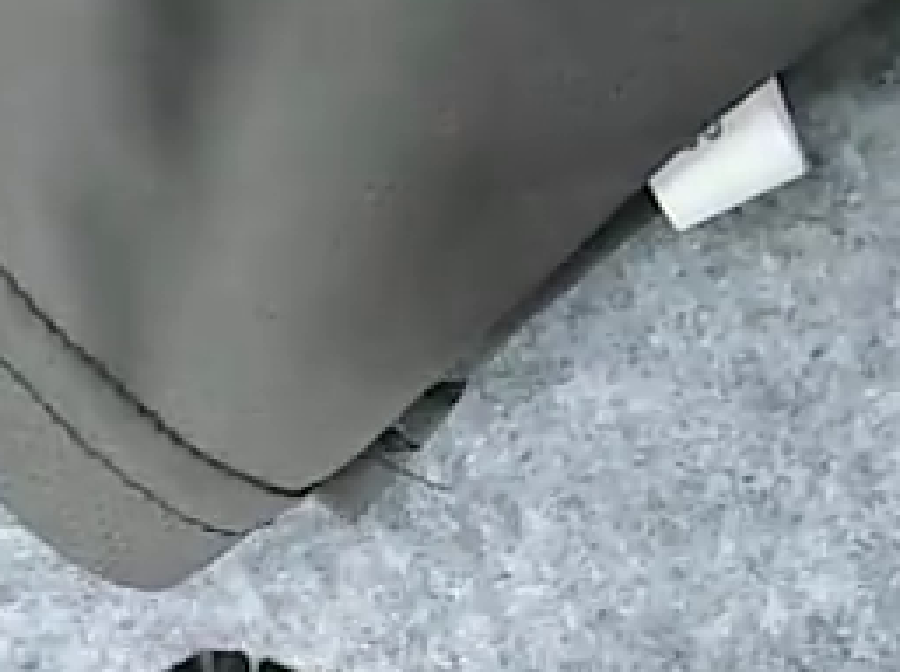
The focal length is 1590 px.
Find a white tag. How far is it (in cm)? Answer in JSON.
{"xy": [733, 155], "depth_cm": 15.7}
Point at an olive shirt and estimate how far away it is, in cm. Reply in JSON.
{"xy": [281, 8], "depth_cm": 15.8}
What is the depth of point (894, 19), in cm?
15.7
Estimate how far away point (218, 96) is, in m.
0.16
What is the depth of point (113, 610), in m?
0.19
